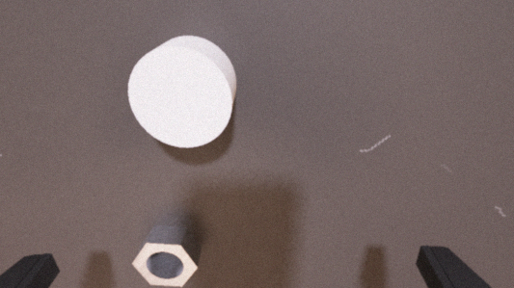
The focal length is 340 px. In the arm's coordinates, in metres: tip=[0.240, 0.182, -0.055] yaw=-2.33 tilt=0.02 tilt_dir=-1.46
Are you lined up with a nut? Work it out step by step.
Nut: at (162, 265)
Going straight down, the gripper lands at: (242, 193)
Offset right in the image ≈ -0.032 m
Offset up in the image ≈ -0.027 m
Image right, in the arm's axes = (cos(yaw), sin(yaw)) = (cos(-2.33), sin(-2.33)) = (-0.688, -0.725)
Image up, in the arm's axes = (-sin(yaw), cos(yaw)) = (0.725, -0.688)
Move = offset right × image right + offset up × image up = -0.032 × (-0.688, -0.725) + (-0.027) × (0.725, -0.688) = (0.002, 0.042) m
New position = tip + move = (0.240, 0.182) + (0.002, 0.042) = (0.242, 0.224) m
Length of the move = √(0.002² + 0.042²) = 0.042 m
Lined up (within 0.02 m)? 0.042 ≥ 0.02, so no
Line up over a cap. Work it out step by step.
Cap: at (183, 91)
Going straight down, the gripper lands at: (242, 193)
Offset right in the image ≈ -0.011 m
Offset up in the image ≈ 0.039 m
Image right, in the arm's axes = (cos(yaw), sin(yaw)) = (cos(-2.33), sin(-2.33)) = (-0.688, -0.725)
Image up, in the arm's axes = (-sin(yaw), cos(yaw)) = (0.725, -0.688)
Move = offset right × image right + offset up × image up = -0.011 × (-0.688, -0.725) + 0.039 × (0.725, -0.688) = (0.036, -0.019) m
New position = tip + move = (0.240, 0.182) + (0.036, -0.019) = (0.276, 0.163) m
Length of the move = √(0.036² + (-0.019)²) = 0.041 m
Already lined up (within 0.02 m)? 0.041 ≥ 0.02, so no
